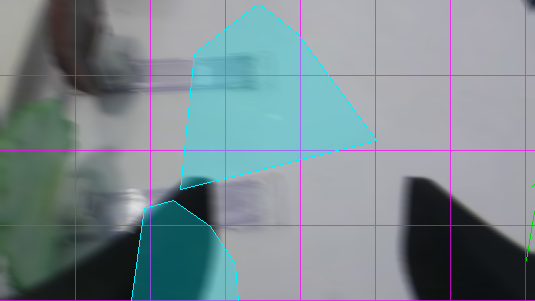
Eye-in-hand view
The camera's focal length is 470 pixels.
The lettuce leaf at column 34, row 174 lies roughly 21.0 centimetres from the fingertips.
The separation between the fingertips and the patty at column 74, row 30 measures 27.6 centimetres.
